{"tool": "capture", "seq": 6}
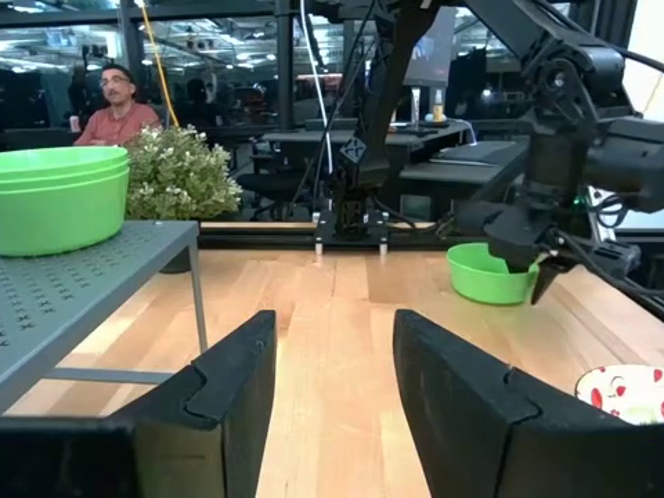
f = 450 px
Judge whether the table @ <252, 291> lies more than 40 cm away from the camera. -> Yes
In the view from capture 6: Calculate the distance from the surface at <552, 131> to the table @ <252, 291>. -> ~40.3 cm
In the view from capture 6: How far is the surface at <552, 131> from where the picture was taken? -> 46.1 cm or so.
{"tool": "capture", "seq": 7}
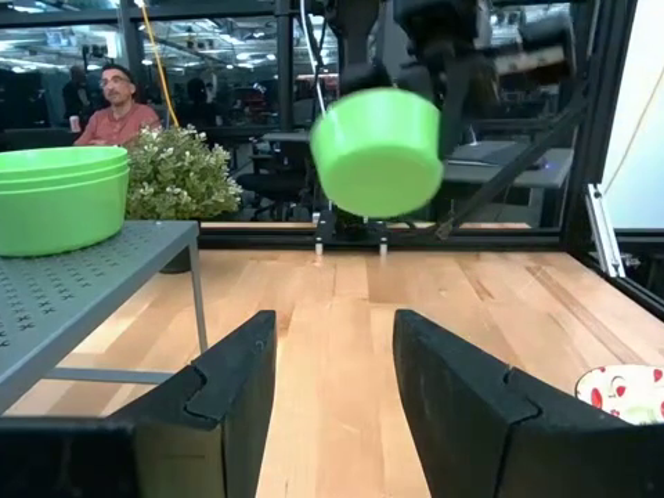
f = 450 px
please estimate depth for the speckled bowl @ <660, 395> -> It's 32.8 cm away.
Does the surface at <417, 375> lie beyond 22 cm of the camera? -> No
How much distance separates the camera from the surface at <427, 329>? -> Roughly 9.4 cm.
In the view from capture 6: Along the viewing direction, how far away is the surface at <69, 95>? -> Estimated at 290.2 cm.
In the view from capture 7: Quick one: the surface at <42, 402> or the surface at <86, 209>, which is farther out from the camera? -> Probably the surface at <42, 402>.
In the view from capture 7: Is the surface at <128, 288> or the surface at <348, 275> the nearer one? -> Closer: the surface at <128, 288>
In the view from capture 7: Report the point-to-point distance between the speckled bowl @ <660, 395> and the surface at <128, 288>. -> I get 36.5 cm.
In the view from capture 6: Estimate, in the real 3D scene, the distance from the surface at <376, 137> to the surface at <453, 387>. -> Estimated: 64.5 cm.
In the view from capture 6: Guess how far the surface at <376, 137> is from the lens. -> The camera is 69.0 cm from the surface at <376, 137>.
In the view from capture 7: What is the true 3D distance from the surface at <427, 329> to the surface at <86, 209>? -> Close to 26.8 cm.
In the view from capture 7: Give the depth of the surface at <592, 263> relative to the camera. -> The depth is 70.7 cm.
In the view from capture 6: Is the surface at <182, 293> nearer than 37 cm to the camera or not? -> No
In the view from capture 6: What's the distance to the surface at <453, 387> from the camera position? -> Depth: 7.6 cm.
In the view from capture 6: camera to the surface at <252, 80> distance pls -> Estimated at 286.6 cm.
